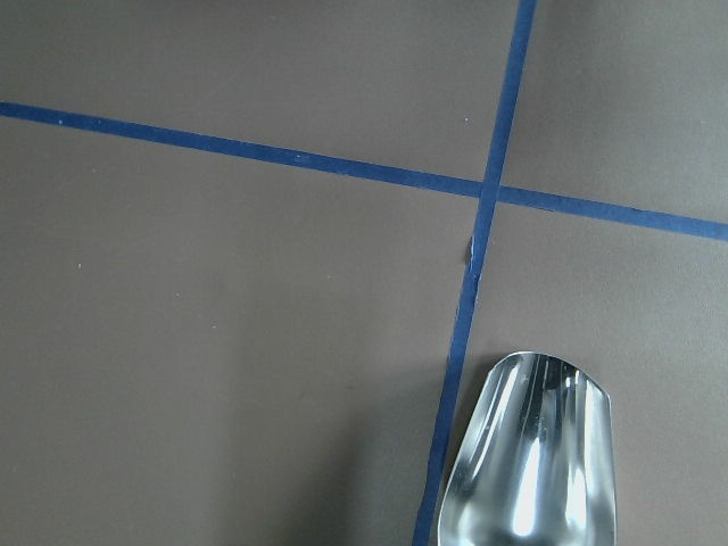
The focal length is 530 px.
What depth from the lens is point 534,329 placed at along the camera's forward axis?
32.4 centimetres

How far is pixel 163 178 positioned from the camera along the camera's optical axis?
0.346 m

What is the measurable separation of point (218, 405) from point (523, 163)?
24.8 centimetres

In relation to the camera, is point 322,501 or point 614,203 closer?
point 614,203

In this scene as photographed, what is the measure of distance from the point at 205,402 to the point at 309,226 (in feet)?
0.441

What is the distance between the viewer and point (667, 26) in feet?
1.025

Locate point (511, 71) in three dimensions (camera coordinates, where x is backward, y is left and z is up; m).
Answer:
(-0.322, -0.089, 0.123)

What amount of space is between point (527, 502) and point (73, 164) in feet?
1.182

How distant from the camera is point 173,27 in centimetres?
34.3

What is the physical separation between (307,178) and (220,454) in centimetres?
19.0

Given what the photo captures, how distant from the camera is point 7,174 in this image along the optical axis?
35.7 centimetres

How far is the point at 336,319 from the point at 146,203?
14.8 centimetres

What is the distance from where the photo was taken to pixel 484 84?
1.061 feet

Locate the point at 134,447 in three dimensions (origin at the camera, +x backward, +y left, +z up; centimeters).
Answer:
(-35.2, 15.4, -11.8)

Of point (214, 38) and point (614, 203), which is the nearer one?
point (614, 203)

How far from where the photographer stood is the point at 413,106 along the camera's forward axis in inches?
12.92

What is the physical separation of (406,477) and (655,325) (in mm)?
179

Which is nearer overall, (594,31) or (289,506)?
(594,31)

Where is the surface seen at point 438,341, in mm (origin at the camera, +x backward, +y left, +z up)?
(-330, -46, -44)

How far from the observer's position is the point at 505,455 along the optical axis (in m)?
0.312

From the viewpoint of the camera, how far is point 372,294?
333 millimetres
